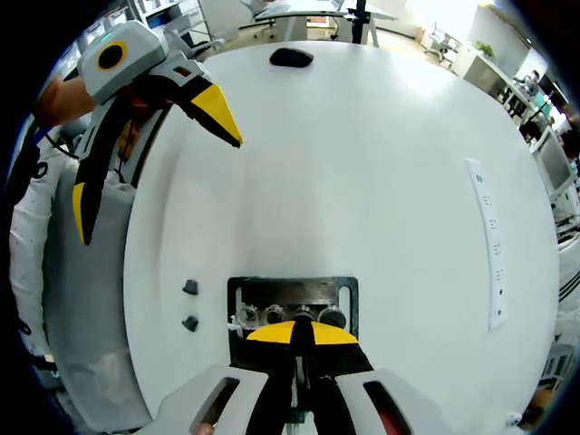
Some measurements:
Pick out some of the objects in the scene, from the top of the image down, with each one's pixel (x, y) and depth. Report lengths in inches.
- small dark gray block: [191, 287], 7.3 in
- small dark gray block: [191, 323], 6.9 in

